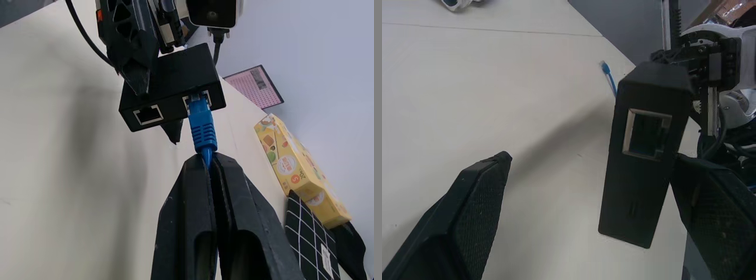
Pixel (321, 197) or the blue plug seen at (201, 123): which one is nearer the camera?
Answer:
Pretty sure it's the blue plug seen at (201, 123).
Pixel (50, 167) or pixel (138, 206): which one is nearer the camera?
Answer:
Pretty sure it's pixel (50, 167).
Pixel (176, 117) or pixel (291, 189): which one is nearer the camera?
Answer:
Pretty sure it's pixel (176, 117).
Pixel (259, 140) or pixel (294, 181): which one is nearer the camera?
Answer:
Pretty sure it's pixel (294, 181).
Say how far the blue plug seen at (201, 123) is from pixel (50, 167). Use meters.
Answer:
Best guess: 0.141m.
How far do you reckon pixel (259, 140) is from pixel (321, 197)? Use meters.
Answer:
It comes to 0.186m.
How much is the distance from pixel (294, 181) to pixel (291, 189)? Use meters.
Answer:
Looks like 0.020m.
